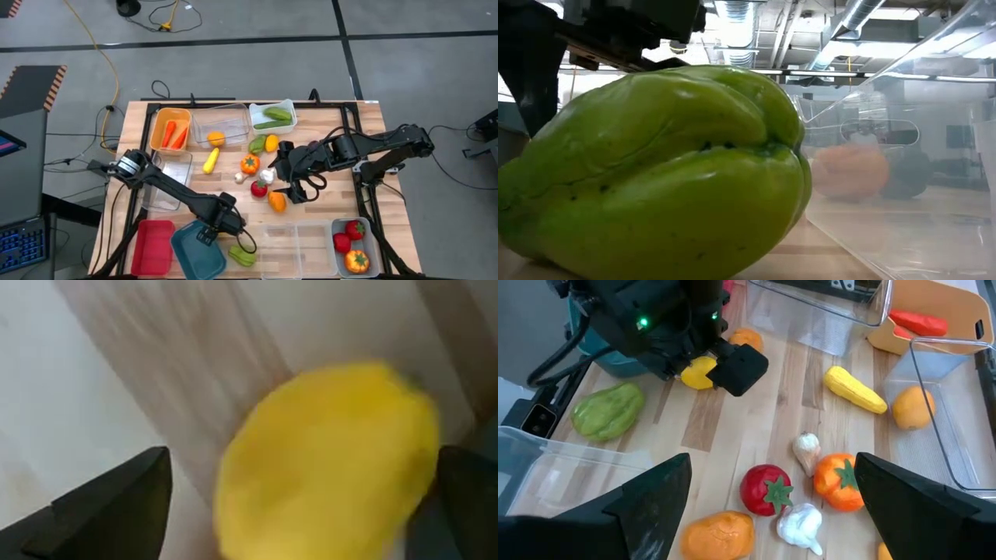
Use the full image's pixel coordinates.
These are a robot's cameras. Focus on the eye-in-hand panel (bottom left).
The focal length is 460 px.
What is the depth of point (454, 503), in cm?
9.8
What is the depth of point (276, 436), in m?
0.112
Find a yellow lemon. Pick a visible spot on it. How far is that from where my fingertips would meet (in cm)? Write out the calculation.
Where the fingertips would meet: at (303, 471), depth: about 11.0 cm
Yellow lemon: at (327, 475), depth: about 10.5 cm
Ahead = object depth - fingertip depth = 10.5 - 11.0 = -0.5 cm
Right of the fingertips: about 0.5 cm
Down from the fingertips: about 0.0 cm
Straight-line distance = sqrt(ahead^2 + right^2 + down^2) = sqrt((-0.5)^2 + 0.5^2 + 0.0^2) = 0.7 cm
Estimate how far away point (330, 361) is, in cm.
13.8
